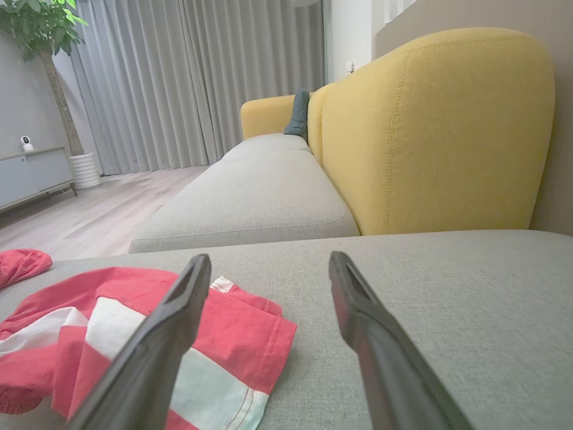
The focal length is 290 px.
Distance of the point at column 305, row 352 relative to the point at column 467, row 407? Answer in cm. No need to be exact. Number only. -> 12
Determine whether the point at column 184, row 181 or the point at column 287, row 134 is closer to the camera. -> point at column 287, row 134
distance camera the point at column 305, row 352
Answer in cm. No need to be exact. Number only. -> 24
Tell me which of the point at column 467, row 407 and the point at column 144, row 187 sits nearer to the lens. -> point at column 467, row 407
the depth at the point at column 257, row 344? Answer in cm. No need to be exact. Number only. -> 22
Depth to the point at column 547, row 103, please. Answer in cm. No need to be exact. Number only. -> 52
